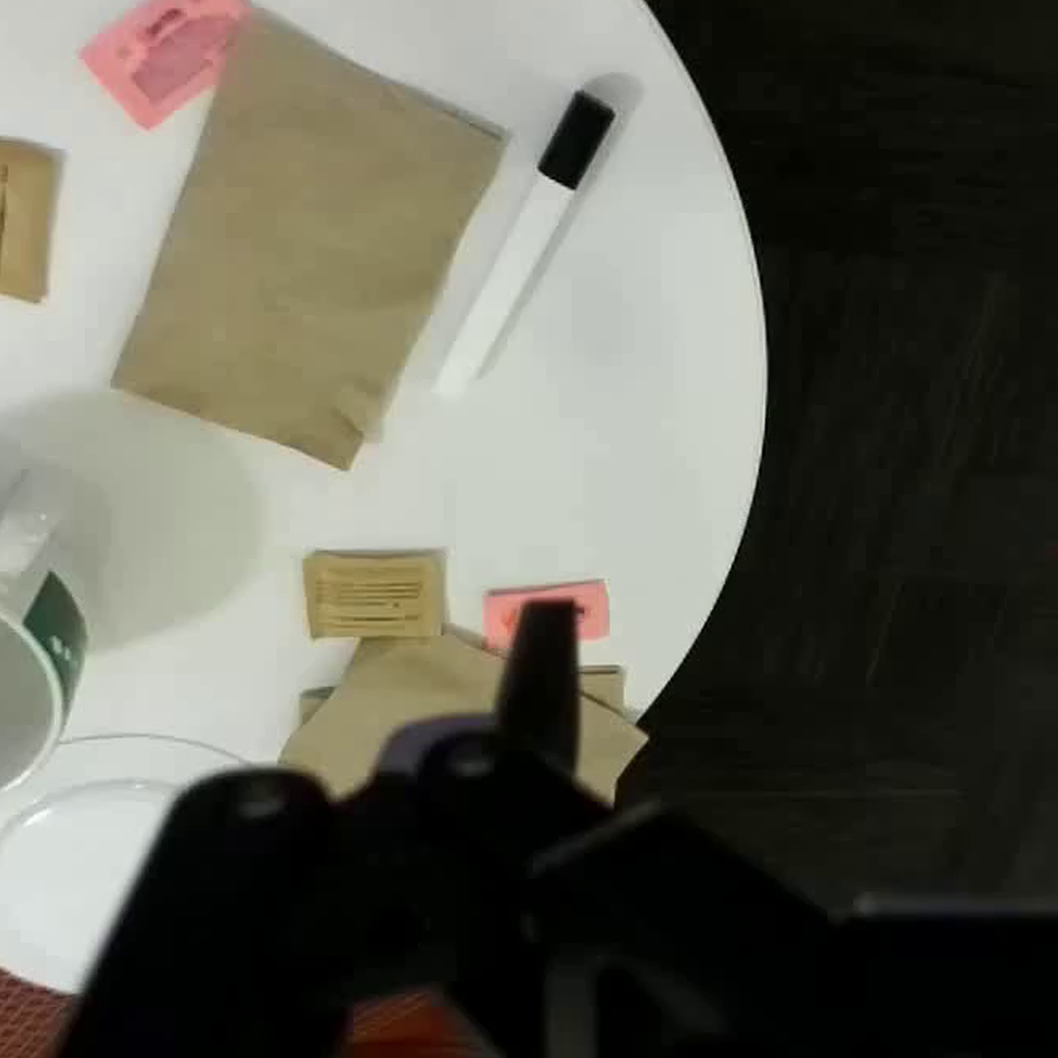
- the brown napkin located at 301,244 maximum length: 164 mm.
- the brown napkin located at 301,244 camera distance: 483 mm.
